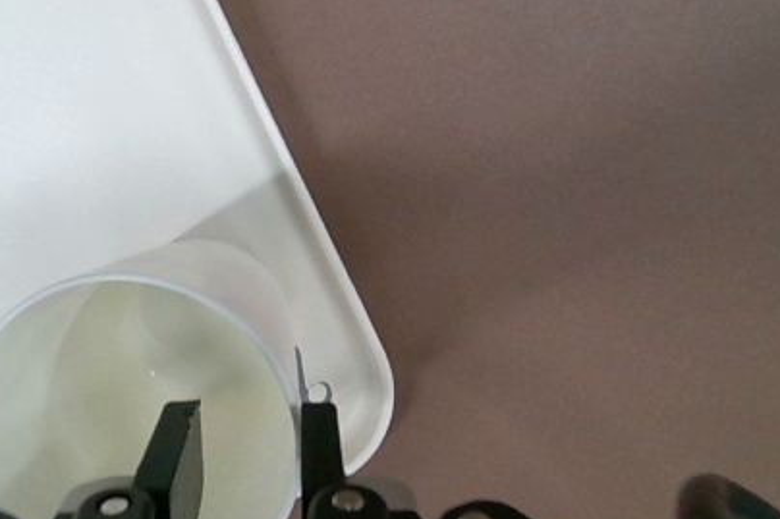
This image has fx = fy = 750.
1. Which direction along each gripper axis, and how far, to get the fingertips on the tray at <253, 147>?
left: 0.2 centimeters, then up: 5.8 centimeters, then forward: 7.8 centimeters
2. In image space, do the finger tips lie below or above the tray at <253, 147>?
below
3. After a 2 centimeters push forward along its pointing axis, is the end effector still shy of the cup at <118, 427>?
yes
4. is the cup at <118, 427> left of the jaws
yes
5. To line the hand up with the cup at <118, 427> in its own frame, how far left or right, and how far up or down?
left: 4.1 centimeters, then down: 2.1 centimeters
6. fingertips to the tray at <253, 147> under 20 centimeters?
yes
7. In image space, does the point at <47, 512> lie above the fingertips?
no
